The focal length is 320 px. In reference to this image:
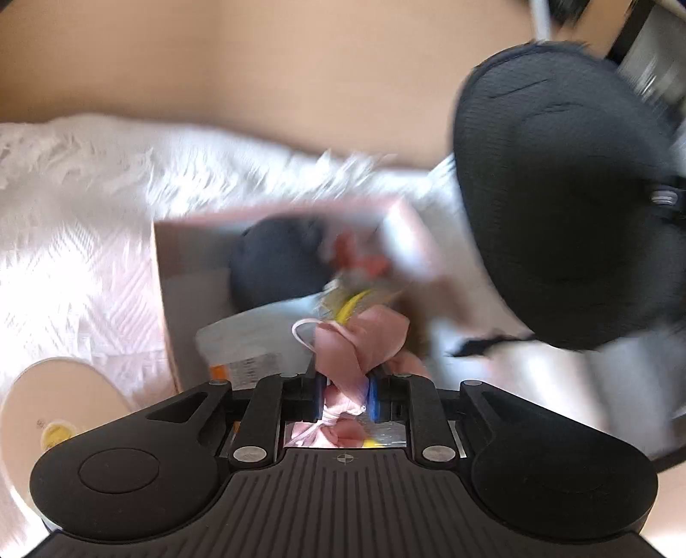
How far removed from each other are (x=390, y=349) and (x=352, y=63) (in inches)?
8.87

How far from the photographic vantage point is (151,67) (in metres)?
0.160

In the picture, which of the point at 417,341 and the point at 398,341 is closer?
the point at 398,341

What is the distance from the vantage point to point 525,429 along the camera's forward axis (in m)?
0.063

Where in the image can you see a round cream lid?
(60, 413)

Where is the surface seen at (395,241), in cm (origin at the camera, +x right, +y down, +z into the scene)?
(4.3, -3.6, 27.4)

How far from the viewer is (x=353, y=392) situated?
0.113m

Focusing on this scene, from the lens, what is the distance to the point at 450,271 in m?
0.316

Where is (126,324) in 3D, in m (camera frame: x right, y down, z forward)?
(-0.149, 0.028, 0.180)

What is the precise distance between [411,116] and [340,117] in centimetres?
7.5

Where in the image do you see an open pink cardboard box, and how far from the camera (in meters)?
(164,301), 0.150 meters

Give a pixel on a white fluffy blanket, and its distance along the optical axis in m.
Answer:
[85,205], 0.163 m

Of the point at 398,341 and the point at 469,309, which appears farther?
the point at 469,309

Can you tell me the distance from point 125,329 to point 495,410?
21.6 cm

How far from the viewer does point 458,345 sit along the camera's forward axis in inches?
9.00

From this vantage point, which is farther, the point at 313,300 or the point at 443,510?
the point at 313,300

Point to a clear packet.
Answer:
(258, 339)

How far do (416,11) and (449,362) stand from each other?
11.29 inches

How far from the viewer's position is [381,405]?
100 millimetres

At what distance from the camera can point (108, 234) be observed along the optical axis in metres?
0.177

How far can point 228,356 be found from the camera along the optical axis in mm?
155
